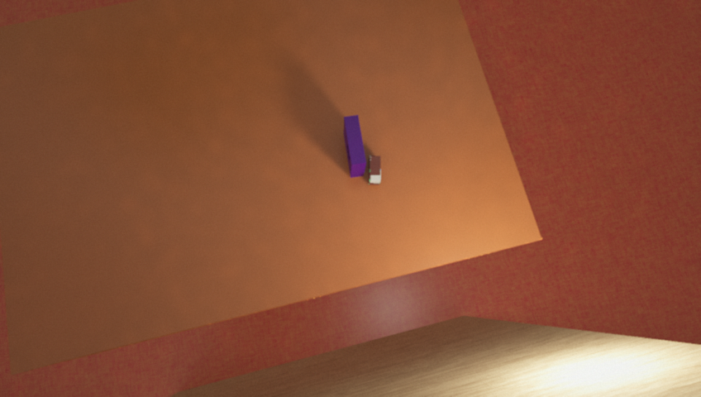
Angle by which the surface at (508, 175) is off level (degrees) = 0 degrees
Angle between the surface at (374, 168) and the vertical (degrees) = 90 degrees
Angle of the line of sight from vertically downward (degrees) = 13 degrees
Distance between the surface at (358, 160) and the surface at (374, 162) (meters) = 0.077 metres
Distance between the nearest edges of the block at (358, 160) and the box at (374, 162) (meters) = 0.012 metres
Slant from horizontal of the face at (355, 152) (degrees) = 0 degrees
